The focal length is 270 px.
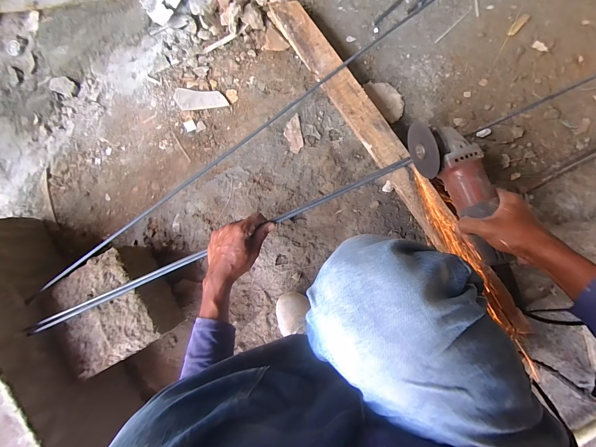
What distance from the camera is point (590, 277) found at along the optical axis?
1.065 ft

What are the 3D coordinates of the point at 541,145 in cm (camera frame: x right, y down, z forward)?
(53.1, -17.1, 58.3)

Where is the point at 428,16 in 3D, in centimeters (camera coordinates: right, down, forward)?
(29.8, -47.1, 60.7)

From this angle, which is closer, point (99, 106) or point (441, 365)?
point (441, 365)

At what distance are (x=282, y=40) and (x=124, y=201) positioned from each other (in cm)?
53.0

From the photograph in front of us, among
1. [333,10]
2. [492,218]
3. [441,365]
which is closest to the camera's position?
[441,365]

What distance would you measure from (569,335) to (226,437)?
654mm

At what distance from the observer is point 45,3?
63.5 centimetres

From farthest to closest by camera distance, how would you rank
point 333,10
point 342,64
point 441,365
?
point 333,10
point 342,64
point 441,365

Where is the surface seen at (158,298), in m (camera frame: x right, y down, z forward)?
(-0.294, 0.157, 0.563)

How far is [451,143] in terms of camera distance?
448 mm

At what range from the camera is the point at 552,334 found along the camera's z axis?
0.520 m

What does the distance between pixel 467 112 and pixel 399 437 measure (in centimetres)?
64.1

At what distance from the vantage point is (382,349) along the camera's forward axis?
17.0 cm

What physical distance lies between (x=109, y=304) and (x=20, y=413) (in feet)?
0.649

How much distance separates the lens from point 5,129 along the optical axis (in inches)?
25.95

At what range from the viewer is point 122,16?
620 mm

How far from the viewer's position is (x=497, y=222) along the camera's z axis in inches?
15.73

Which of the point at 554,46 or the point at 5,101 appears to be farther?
the point at 5,101

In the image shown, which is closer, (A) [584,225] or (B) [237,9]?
(A) [584,225]

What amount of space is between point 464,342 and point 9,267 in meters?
0.877

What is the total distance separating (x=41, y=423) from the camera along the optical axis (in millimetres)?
476

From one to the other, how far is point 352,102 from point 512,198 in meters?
0.333
